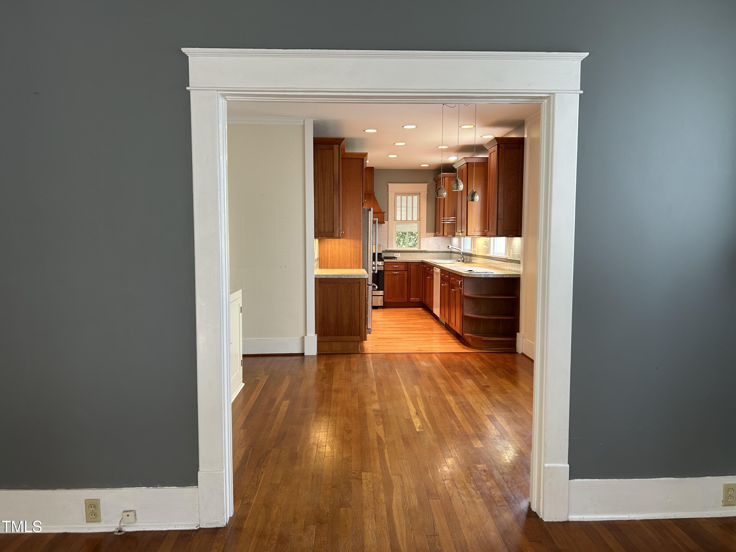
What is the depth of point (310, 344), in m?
6.317
